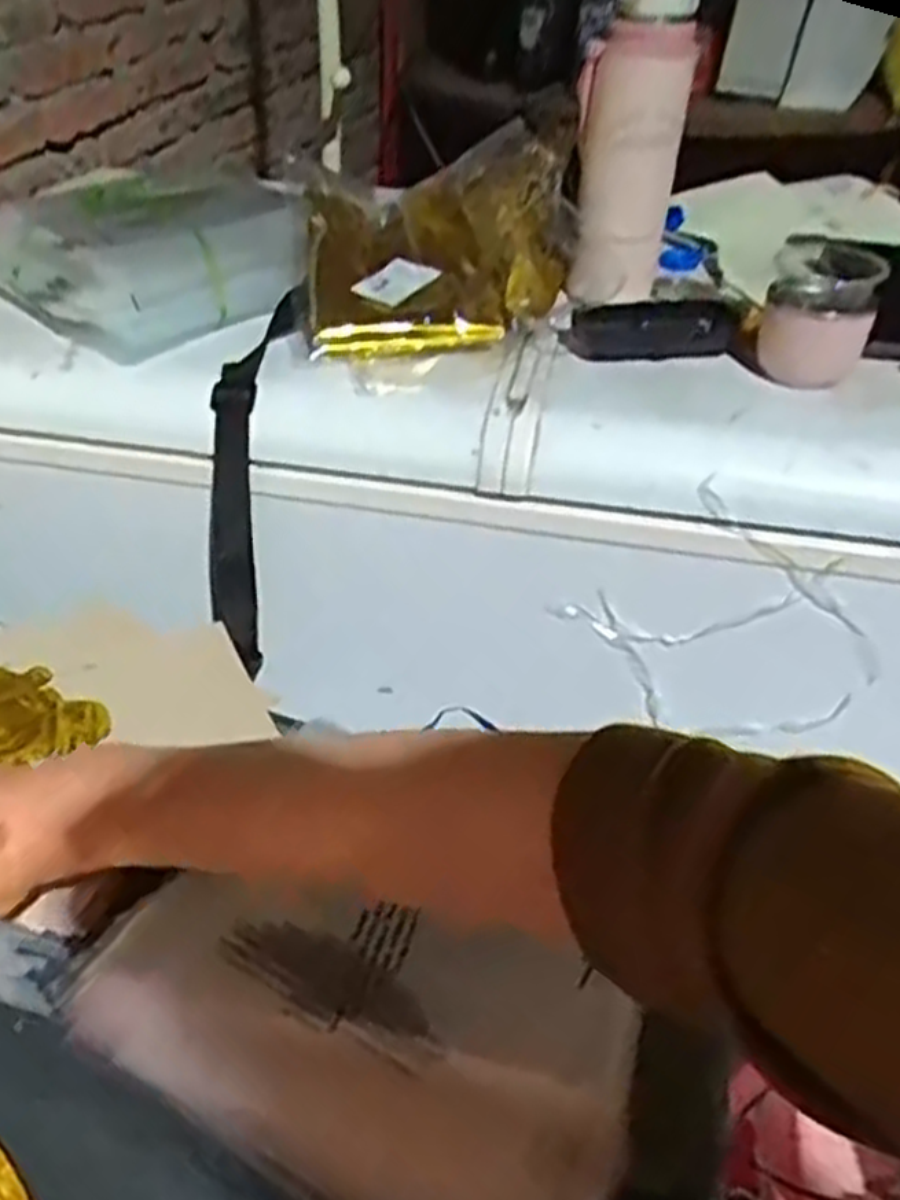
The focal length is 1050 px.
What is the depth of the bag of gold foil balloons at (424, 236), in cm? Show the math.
Opposite edges: (288, 173), (566, 173)
Physical span ~ 20.4 cm
Span in the image = 566 - 288 = 278 px
Distance from the camera = focal length * physical span / span in the image = 1050 * 20.4 / 278 = 77.1 cm
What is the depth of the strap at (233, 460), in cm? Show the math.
Opposite edges: (296, 287), (251, 679)
Physical span ~ 29.2 cm
Span in the image = sqrt((296 - 251)**2 + (679 - 287)**2) = 395 px
Distance from the camera = focal length * physical span / span in the image = 1050 * 29.2 / 395 = 77.6 cm
